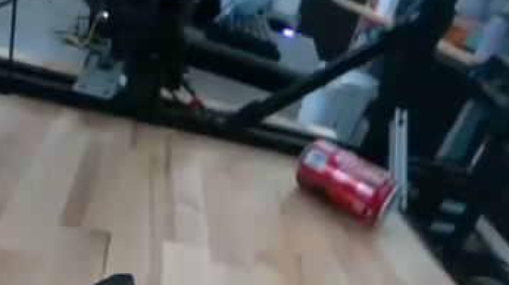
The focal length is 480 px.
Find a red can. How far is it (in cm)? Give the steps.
Location: (337, 174)
Edge pixels: (300, 155), (392, 205)
Span in the image = sqrt((392 - 300)**2 + (205 - 155)**2) = 105 px
Actual span ~ 13.0 cm
Depth = focal length * actual span / span in the image = 480 * 13.0 / 105 = 59.4 cm
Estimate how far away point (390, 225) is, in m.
0.612
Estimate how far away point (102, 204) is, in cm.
45.2
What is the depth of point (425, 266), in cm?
54.6
